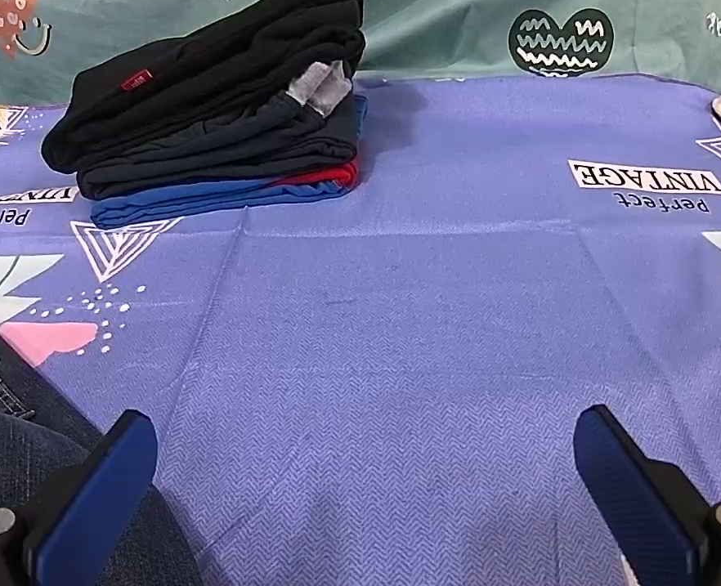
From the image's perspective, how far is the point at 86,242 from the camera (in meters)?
0.360

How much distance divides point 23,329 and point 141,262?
0.101 metres

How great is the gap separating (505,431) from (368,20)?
48.9 centimetres

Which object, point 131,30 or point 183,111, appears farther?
point 131,30

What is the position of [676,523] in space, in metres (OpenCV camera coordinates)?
(0.052, 0.039, 0.066)

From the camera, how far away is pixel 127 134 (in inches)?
13.18

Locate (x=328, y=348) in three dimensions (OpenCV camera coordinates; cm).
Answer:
(-1.7, 3.0, 26.8)

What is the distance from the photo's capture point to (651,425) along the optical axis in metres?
0.207

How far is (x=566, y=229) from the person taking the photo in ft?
1.149

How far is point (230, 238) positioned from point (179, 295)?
0.209 ft

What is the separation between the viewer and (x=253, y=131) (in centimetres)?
33.7

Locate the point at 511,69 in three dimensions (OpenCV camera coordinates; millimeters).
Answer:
(193, -285, 578)

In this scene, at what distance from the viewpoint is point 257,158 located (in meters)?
0.361

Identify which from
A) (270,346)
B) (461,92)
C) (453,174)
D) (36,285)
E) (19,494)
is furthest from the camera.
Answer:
(461,92)

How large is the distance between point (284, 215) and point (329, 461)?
0.211 meters

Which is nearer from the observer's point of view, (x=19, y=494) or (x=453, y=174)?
(x=19, y=494)

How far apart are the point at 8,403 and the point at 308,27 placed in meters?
0.314

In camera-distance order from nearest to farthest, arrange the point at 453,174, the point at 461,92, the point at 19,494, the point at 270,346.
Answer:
the point at 19,494 < the point at 270,346 < the point at 453,174 < the point at 461,92

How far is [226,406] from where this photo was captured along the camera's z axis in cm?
23.7

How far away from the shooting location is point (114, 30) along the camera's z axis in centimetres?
51.7

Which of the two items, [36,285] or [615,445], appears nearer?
[615,445]

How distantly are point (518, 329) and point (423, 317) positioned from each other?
55mm

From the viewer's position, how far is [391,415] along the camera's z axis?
0.753 ft
